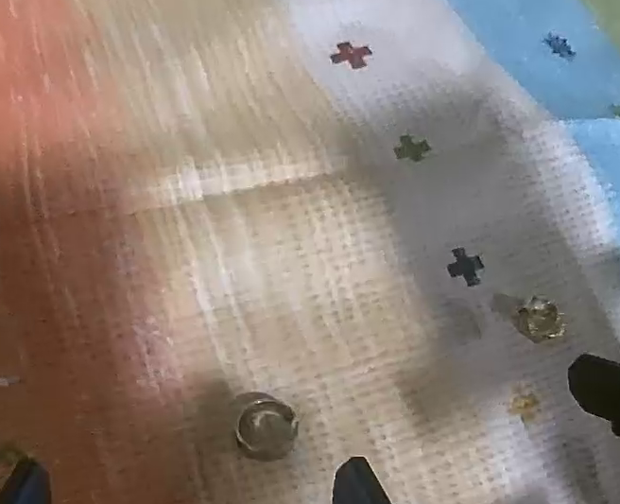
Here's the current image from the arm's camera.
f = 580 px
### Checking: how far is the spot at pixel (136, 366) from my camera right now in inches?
6.8 in

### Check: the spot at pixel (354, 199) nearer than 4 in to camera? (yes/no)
No

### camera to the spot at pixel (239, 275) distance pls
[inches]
7.7 in

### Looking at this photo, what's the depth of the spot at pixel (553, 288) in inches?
8.7 in

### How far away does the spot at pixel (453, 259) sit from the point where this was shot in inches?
8.6 in

